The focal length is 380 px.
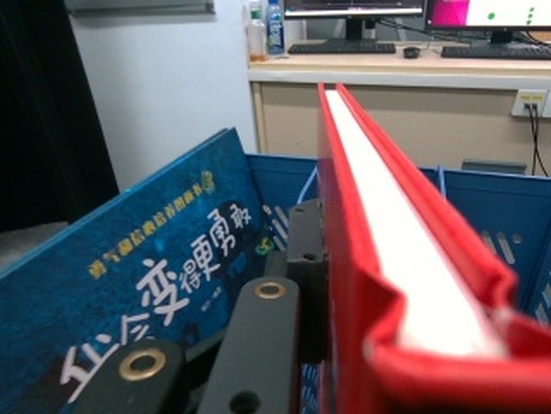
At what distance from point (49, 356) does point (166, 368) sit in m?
0.132

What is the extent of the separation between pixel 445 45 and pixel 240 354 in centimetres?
170.9

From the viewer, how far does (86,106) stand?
141.8 centimetres

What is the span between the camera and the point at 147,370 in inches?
2.49

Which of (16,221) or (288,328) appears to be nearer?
(288,328)

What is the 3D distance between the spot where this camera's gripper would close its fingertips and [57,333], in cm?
13.4

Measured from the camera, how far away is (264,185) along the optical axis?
1.022 feet

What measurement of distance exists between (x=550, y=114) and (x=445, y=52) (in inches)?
17.02

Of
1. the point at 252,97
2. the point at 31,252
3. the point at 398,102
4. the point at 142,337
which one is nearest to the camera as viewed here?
the point at 31,252

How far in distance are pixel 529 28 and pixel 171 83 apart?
4.596ft

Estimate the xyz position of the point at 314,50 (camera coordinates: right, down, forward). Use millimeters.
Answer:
(159, -628, 1495)

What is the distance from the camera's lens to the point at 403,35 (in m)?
1.654

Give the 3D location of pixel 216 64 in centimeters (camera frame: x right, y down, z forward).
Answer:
(-22.1, -53.8, 143.7)

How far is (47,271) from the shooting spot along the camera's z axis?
0.543 feet

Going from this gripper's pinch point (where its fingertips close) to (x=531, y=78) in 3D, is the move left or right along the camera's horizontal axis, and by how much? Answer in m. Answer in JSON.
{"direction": "right", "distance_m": 0.776}

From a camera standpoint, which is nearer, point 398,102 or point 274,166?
point 274,166

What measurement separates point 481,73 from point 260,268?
3.893 ft

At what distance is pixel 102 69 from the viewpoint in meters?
1.626

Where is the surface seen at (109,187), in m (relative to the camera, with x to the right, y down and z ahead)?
(-0.677, -0.082, 1.598)

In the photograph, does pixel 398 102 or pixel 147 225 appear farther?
pixel 398 102

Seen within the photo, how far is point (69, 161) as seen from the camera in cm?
152.8

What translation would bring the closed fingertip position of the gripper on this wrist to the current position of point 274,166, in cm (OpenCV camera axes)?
(-1.9, -3.9, 18.8)

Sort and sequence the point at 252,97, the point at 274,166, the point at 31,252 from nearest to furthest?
the point at 31,252
the point at 274,166
the point at 252,97

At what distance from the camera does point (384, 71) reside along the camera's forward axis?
1.250 m

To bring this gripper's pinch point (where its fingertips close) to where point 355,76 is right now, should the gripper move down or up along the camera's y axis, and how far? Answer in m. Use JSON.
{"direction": "up", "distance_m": 0.460}

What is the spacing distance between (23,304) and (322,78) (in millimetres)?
1297

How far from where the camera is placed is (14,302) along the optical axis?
15.4 centimetres
